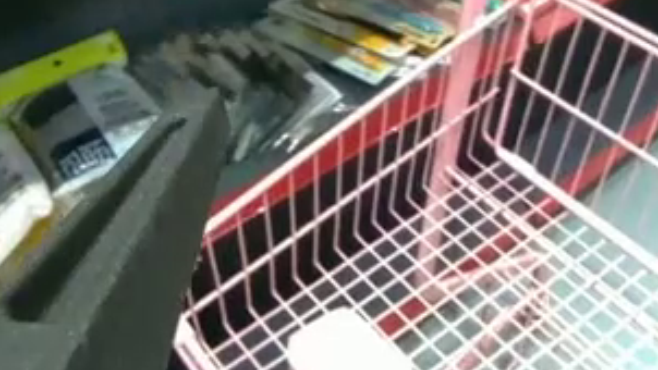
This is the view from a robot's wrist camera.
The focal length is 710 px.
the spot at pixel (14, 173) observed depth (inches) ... 34
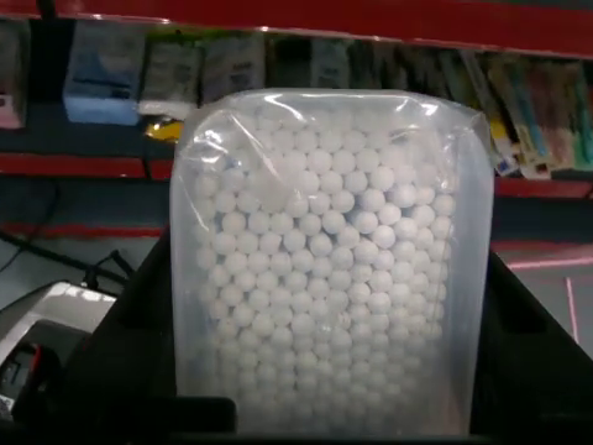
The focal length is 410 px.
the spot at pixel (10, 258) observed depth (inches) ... 44
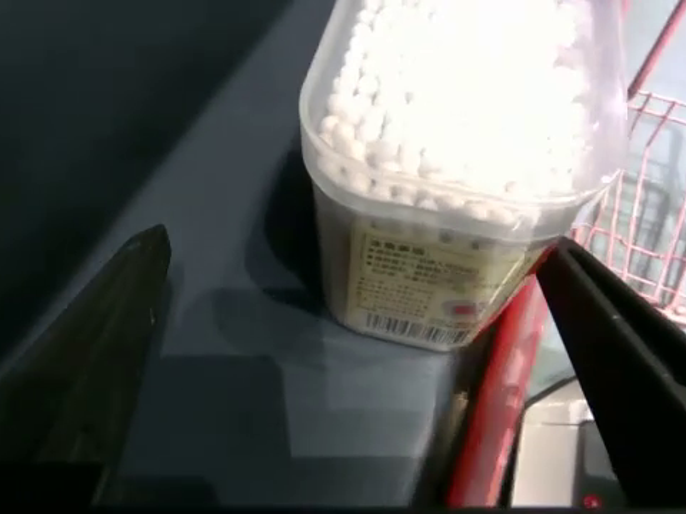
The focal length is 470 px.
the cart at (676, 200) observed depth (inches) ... 48
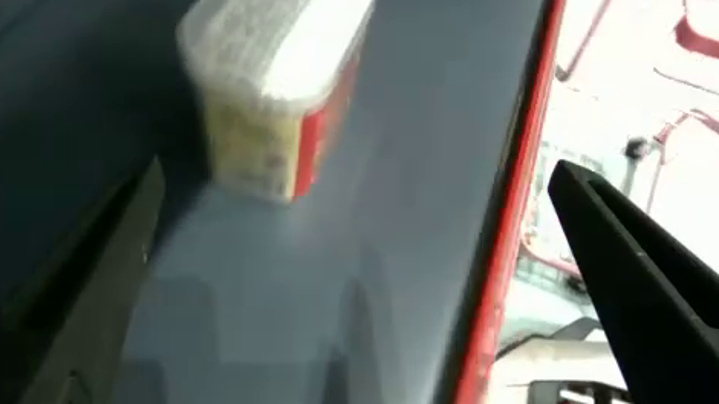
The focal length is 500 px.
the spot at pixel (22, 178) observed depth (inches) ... 9
